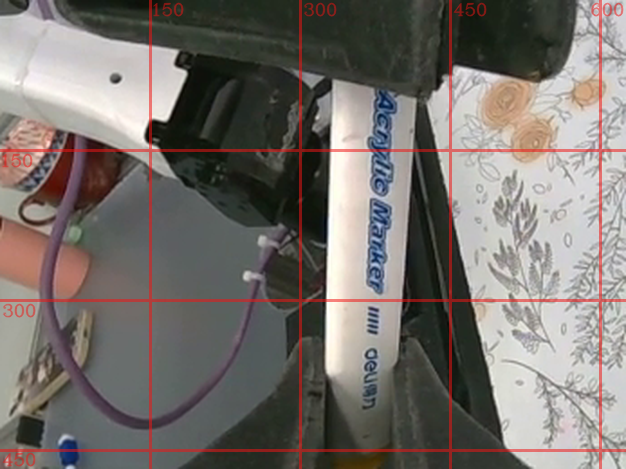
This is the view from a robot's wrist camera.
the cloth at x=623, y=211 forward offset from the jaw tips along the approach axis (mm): 158
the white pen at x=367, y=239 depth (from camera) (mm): 118
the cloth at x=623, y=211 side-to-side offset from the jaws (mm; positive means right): 122
